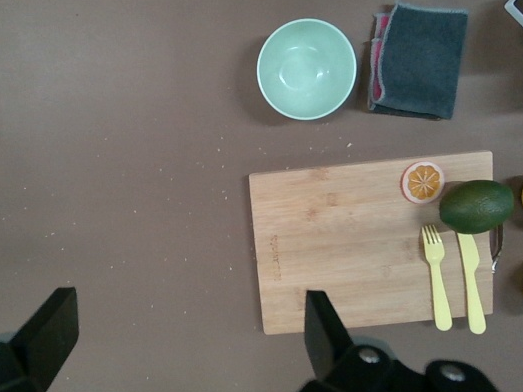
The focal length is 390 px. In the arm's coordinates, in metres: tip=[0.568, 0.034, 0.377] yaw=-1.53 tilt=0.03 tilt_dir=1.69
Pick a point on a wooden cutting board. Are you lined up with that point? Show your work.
Wooden cutting board: at (336, 227)
Spot straight below the gripper: (219, 169)
Error right in the picture ~ 0.161 m
Error up in the picture ~ -0.082 m
Picture right, in the arm's axes = (cos(yaw), sin(yaw)) = (cos(-1.53), sin(-1.53)) = (0.041, -0.999)
Picture up, in the arm's axes = (-sin(yaw), cos(yaw)) = (0.999, 0.041)
Move = error right * picture right + error up * picture up = 0.161 * (0.041, -0.999) + (-0.082) * (0.999, 0.041) = (-0.075, -0.164) m
Goal = tip + move = (0.568, 0.034) + (-0.075, -0.164) = (0.493, -0.130) m
Distance to move = sqrt((-0.075)**2 + (-0.164)**2) = 0.180 m
Lined up (within 0.02 m)? 0.180 >= 0.02, so no
